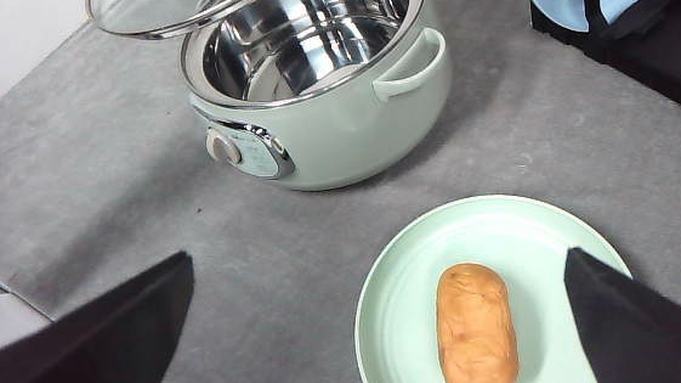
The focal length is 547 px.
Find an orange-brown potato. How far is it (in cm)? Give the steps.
Location: (477, 331)
Endpoints: (438, 334), (512, 327)
Size in pixels = sqrt((512 - 438)**2 + (334 - 327)**2) = 74 px
True size ~ 4.9 cm
Depth = focal length * true size / size in pixels = 547 * 4.9 / 74 = 36.2 cm
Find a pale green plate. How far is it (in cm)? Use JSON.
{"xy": [405, 297], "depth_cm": 43.2}
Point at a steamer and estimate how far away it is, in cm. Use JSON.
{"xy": [346, 125], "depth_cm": 45.0}
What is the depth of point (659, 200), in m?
0.434
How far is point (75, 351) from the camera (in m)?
0.082
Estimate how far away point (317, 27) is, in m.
0.586
